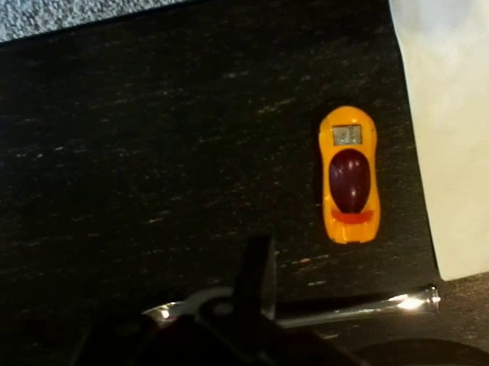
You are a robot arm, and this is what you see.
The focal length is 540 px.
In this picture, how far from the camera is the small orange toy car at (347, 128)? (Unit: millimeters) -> That's 276 mm.
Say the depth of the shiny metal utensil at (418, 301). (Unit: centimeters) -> Maybe 31.8 cm.
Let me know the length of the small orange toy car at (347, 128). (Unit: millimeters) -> Around 72 mm, longest side.
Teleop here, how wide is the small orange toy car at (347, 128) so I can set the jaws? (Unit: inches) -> About 1.1 in.
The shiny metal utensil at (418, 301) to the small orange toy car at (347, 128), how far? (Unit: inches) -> Around 4.6 in.
